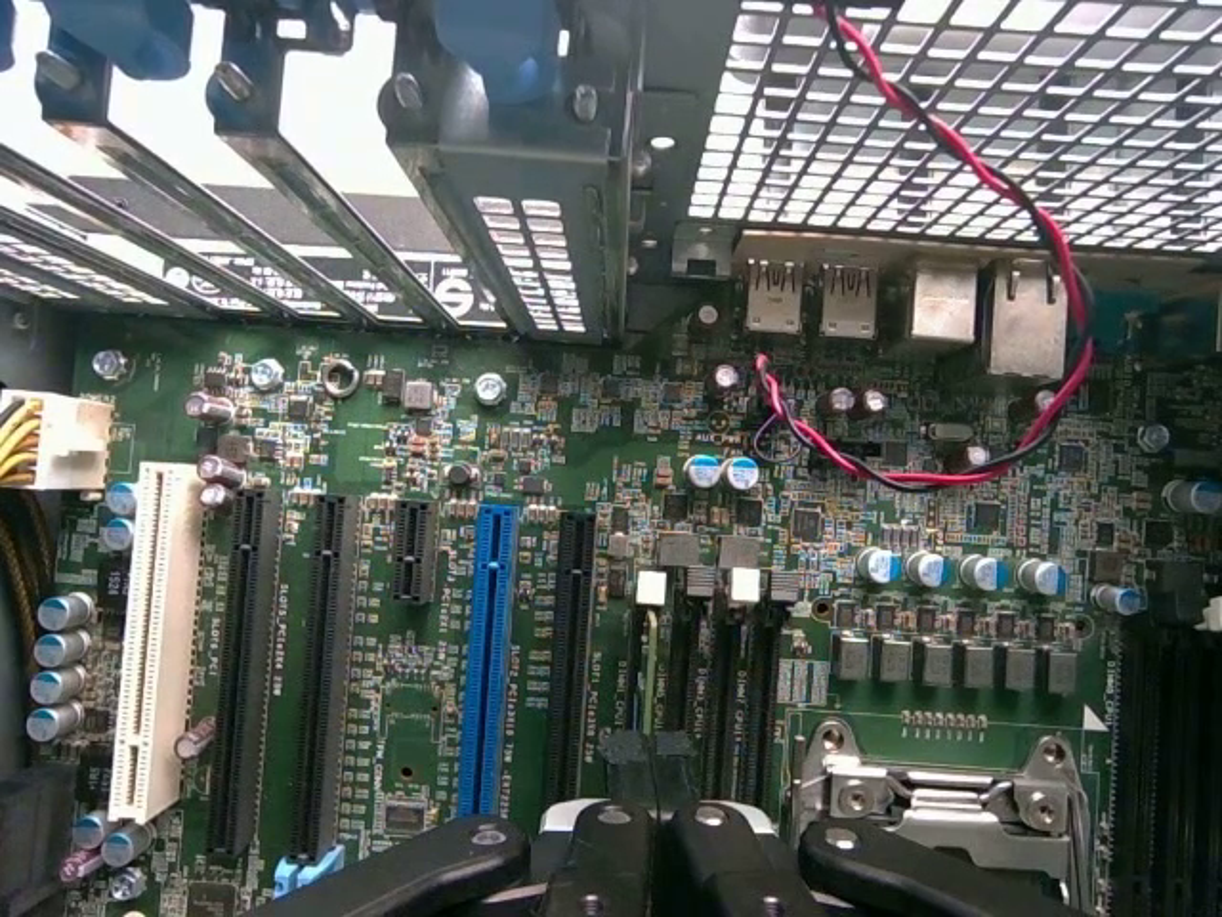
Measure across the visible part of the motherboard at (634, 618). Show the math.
Actual size ≈ 26.4 cm
Edges: (96, 616), (1120, 620)
Size in the image = √((1120 − 96)² + (620 − 616)²) = 1024 px
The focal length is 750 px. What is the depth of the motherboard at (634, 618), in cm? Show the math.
Distance from the camera = focal length × actual size ÷ size in the image = 750 × 26.4 ÷ 1024 = 19.3 cm
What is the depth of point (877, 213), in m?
0.149
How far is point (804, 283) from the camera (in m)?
0.185
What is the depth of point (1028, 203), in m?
0.090
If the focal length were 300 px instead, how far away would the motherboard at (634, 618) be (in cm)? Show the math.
Distance from the camera = focal length × actual size ÷ size in the image = 300 × 26.4 ÷ 1024 = 7.7 cm
